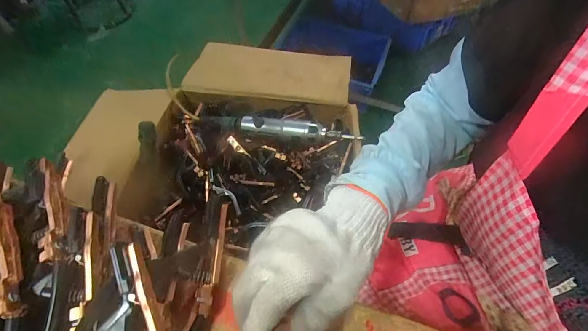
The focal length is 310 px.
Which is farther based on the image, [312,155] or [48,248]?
[312,155]

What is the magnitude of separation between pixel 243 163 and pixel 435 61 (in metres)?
1.387

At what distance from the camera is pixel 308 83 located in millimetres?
640

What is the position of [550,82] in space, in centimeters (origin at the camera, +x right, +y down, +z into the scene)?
(15.8, -5.1, 19.3)

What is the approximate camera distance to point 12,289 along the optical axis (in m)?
0.221

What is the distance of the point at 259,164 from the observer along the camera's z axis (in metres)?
0.587

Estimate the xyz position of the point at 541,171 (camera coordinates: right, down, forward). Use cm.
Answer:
(16.6, 0.4, 21.1)

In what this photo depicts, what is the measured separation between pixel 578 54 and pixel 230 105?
536mm

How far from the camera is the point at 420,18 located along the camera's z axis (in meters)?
1.330

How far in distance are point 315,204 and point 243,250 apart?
146 mm

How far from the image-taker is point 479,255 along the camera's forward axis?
299 mm

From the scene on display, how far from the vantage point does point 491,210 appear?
0.250m

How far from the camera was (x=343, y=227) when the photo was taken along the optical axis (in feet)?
0.792

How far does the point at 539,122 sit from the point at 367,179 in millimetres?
128

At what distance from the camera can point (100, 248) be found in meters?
0.268

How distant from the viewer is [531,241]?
0.726 ft

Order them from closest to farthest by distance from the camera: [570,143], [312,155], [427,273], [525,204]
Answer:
[570,143] < [525,204] < [427,273] < [312,155]

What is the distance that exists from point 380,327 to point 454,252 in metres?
0.155

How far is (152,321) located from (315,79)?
535 millimetres

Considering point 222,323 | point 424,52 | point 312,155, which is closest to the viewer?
point 222,323

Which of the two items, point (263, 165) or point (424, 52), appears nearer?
point (263, 165)

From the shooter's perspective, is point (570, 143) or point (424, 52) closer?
point (570, 143)

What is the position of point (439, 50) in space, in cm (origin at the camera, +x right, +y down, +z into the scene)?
(71.3, -56.5, 154.1)
